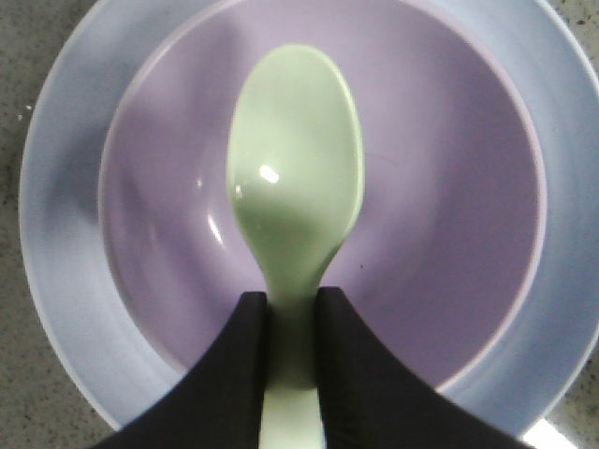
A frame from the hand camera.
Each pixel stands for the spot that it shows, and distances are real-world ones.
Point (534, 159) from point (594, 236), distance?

5.6 cm

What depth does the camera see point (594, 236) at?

17.9 cm

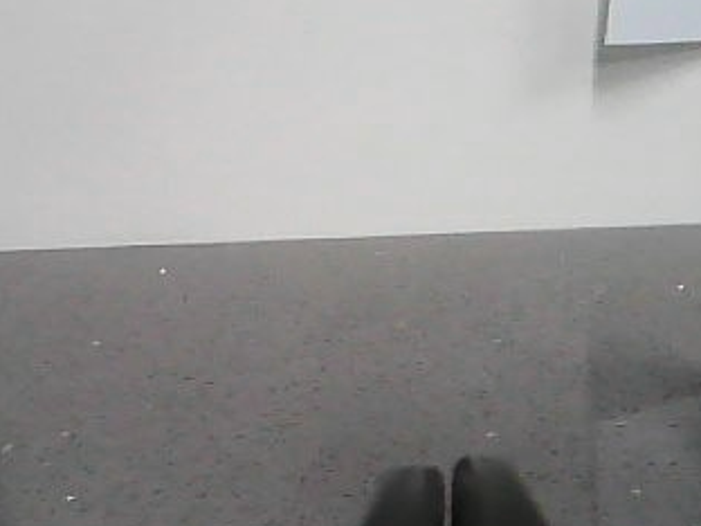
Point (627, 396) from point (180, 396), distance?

18.7 cm

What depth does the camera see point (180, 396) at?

47.1 cm

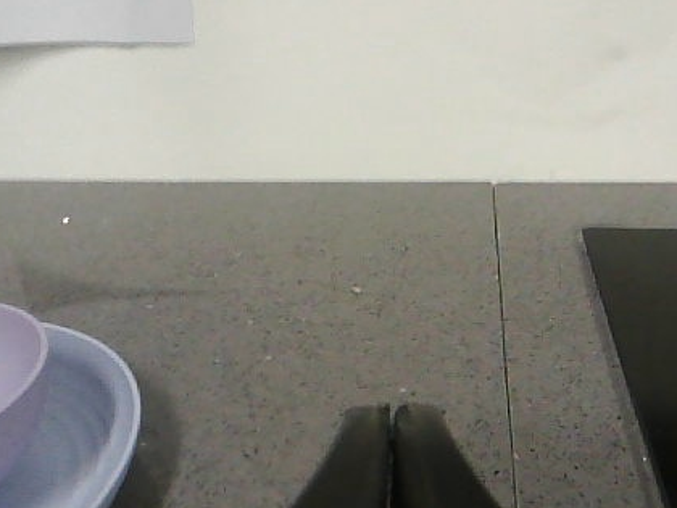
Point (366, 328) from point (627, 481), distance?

17.9 cm

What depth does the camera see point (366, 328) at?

47.0 cm

